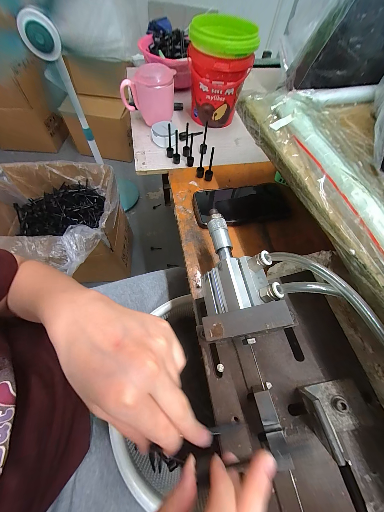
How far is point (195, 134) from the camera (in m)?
0.435
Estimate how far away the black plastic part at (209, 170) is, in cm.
34.7
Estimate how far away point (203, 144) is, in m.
0.390
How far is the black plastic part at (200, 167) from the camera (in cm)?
35.2
